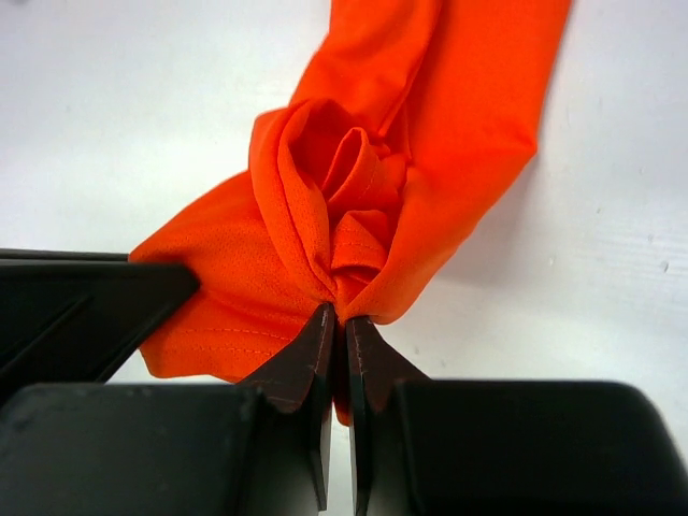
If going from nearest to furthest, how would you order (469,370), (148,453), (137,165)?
1. (148,453)
2. (469,370)
3. (137,165)

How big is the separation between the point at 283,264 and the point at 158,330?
0.185 feet

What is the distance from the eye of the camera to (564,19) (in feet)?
0.767

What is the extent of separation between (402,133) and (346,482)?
225mm

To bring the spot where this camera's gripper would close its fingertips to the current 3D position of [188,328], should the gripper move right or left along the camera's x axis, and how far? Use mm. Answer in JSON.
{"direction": "left", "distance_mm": 57}

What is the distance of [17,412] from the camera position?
1.30 inches

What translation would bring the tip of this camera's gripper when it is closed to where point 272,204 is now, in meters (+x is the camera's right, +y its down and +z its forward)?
(-0.024, -0.039, 0.000)

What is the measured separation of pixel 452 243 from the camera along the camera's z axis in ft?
0.658

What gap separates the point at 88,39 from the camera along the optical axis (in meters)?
0.380

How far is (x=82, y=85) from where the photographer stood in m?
0.382

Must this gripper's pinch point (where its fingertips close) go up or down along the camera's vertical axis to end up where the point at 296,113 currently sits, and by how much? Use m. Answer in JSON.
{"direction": "up", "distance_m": 0.079}

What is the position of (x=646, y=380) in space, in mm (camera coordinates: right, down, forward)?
(158, 64, 216)

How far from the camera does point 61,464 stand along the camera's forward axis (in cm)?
3.0

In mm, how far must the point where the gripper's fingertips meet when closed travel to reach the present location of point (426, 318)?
124

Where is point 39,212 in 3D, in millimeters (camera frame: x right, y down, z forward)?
(-288, -42, 401)

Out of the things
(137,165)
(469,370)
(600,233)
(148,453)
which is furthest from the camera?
(137,165)

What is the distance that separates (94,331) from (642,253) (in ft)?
0.832

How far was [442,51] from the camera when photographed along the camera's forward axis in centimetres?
25.3

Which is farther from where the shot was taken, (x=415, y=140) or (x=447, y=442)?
(x=415, y=140)

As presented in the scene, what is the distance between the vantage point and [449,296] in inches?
10.04

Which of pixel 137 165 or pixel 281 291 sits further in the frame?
pixel 137 165

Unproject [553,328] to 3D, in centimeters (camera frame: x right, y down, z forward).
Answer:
(11.8, 4.0, 23.3)

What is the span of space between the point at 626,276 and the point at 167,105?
344 millimetres

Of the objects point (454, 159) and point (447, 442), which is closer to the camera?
point (447, 442)

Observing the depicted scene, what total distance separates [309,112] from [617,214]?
0.172m

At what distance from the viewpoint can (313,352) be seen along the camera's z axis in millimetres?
100

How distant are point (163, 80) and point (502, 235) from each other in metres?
0.292
